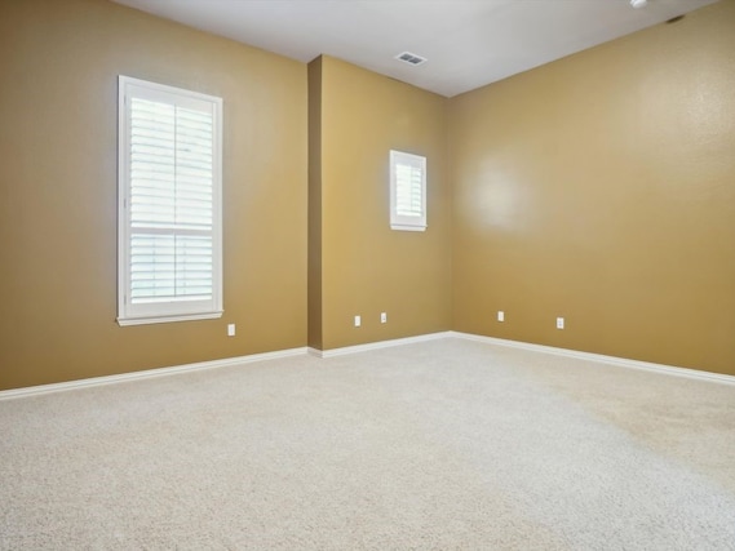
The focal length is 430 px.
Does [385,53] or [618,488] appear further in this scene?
[385,53]

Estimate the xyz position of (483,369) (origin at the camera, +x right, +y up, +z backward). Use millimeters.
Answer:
(1088, -885, -4061)

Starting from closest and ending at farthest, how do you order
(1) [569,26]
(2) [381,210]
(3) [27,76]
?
(3) [27,76], (1) [569,26], (2) [381,210]

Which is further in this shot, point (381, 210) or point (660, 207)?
point (381, 210)

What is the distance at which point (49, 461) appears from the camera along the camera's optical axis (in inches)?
83.6

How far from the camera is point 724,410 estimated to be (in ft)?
9.79

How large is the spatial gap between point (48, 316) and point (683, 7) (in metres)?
5.73

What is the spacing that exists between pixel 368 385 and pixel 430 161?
3275 mm

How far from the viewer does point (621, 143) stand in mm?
4242

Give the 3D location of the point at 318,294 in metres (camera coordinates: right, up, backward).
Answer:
(-0.53, -0.21, -4.57)

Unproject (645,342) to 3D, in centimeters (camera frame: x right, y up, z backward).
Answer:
(262, -63, -413)

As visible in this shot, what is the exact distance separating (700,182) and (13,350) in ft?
18.6

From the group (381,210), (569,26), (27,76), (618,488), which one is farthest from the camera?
(381,210)

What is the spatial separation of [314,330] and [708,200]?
3806mm

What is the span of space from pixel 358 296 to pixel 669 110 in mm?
3430

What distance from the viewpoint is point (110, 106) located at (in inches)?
136

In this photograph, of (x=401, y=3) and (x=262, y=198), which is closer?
(x=401, y=3)

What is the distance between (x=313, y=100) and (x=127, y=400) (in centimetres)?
340

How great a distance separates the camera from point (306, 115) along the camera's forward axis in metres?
4.68

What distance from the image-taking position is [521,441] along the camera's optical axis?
2424 mm

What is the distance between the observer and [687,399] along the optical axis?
323 centimetres

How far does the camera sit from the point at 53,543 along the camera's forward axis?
4.93ft

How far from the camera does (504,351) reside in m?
4.87
